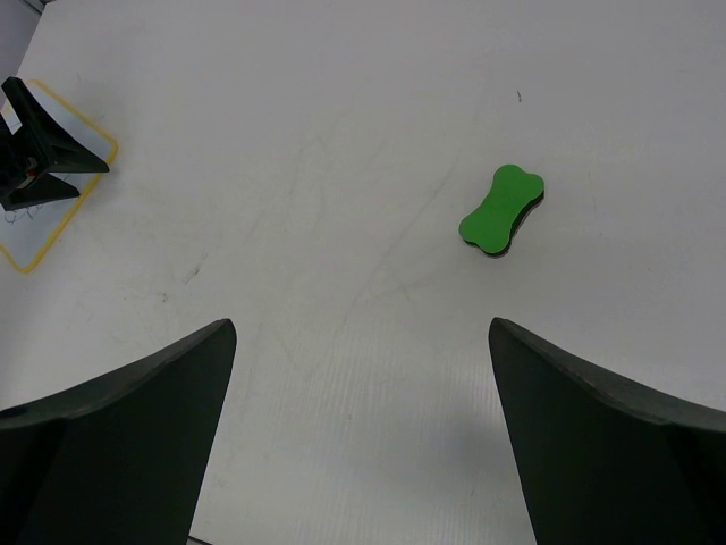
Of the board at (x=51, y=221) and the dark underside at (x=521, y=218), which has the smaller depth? dark underside
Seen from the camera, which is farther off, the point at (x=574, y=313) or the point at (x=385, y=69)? point at (x=385, y=69)
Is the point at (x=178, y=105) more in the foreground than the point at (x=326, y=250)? no
